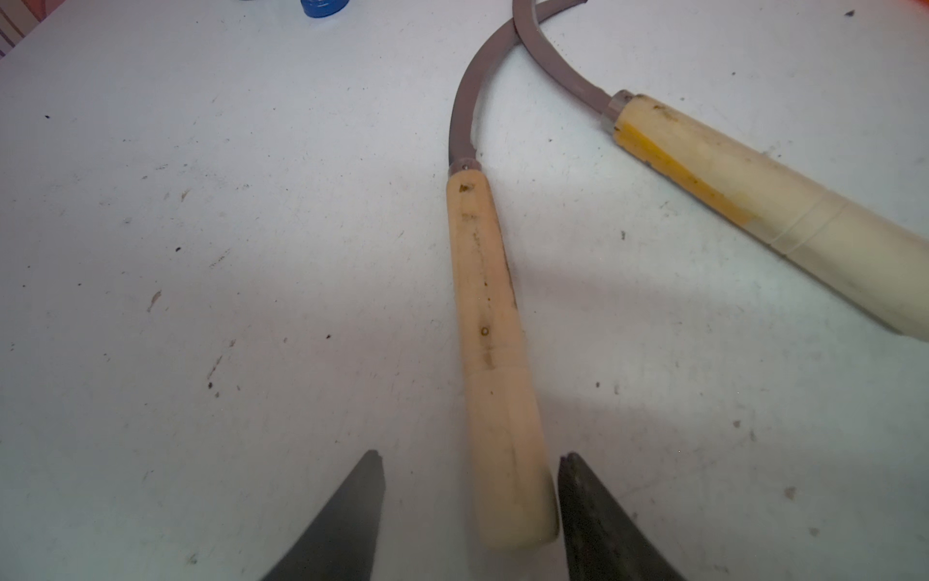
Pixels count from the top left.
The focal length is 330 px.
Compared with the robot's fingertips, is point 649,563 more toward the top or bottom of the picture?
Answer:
Bottom
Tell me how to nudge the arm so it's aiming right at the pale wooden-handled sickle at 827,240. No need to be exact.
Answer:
125mm right and 50mm up
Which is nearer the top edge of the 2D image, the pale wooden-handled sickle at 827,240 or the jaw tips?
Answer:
The pale wooden-handled sickle at 827,240
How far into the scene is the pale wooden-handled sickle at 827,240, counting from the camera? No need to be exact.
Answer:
About 112mm
